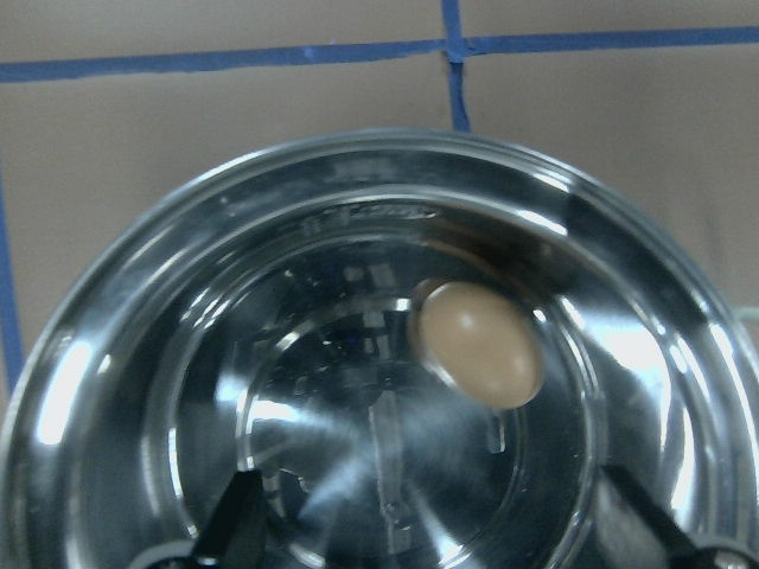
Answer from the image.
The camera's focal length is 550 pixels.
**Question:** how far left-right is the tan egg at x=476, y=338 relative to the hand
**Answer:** Right by 2.6 cm

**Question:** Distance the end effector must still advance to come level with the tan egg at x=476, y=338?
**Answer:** About 7.3 cm

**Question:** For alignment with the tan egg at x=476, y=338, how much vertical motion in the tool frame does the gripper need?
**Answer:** Up by 2.8 cm

